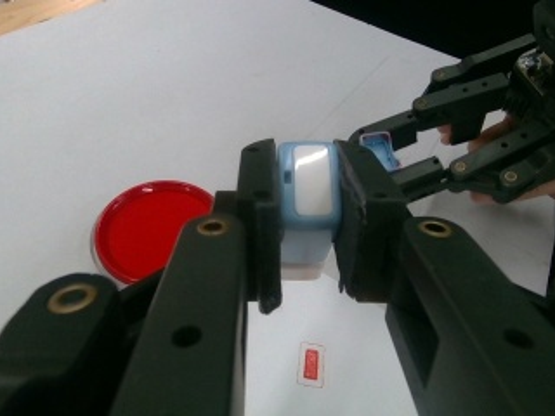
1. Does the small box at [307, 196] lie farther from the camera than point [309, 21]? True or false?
false
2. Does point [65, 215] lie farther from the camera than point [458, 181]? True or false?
true
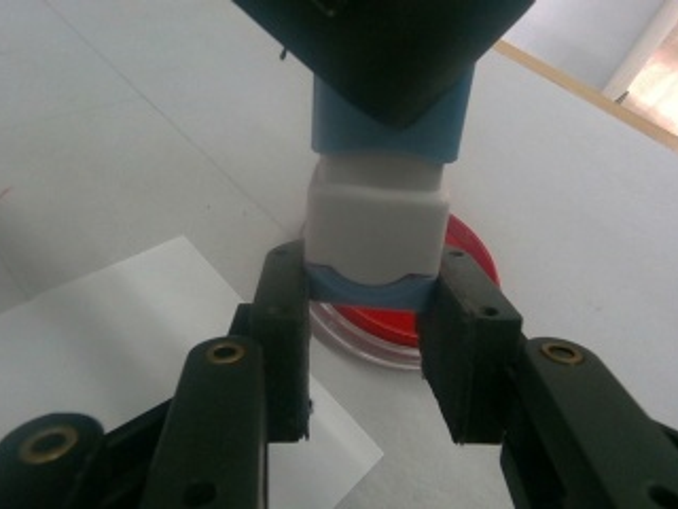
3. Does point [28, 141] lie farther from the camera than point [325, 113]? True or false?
true
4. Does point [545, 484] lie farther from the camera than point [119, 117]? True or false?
false
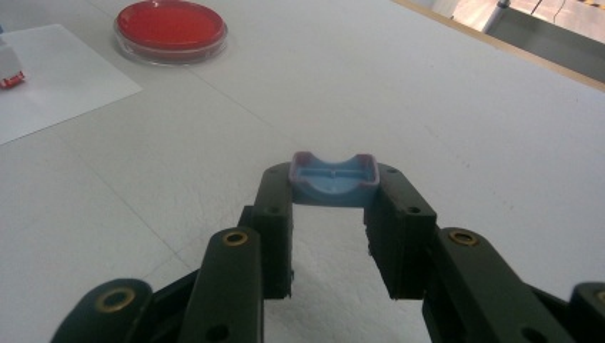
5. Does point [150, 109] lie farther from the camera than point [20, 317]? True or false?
true
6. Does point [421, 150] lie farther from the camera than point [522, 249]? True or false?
true
